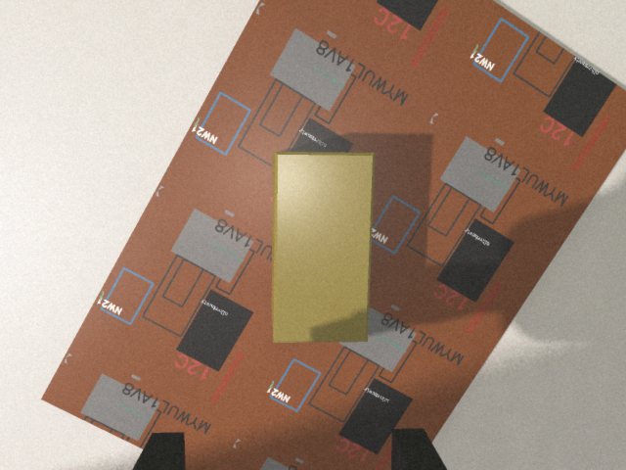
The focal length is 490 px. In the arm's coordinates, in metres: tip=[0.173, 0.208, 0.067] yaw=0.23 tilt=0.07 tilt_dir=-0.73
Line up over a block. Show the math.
Block: at (321, 246)
Going straight down, the gripper lands at: (278, 341)
Offset right in the picture ≈ 0.012 m
Offset up in the picture ≈ 0.044 m
Picture right, in the arm's axes = (cos(yaw), sin(yaw)) = (cos(0.23), sin(0.23)) = (0.974, 0.228)
Picture up, in the arm's axes = (-sin(yaw), cos(yaw)) = (-0.228, 0.974)
Move = offset right × picture right + offset up × picture up = 0.012 × (0.974, 0.228) + 0.044 × (-0.228, 0.974) = (0.002, 0.046) m
Target = tip + move = (0.173, 0.208) + (0.002, 0.046) = (0.175, 0.254) m
Length of the move = √(0.002² + 0.046²) = 0.046 m
Lined up to begin with (within 0.02 m)? 0.046 ≥ 0.02, so no
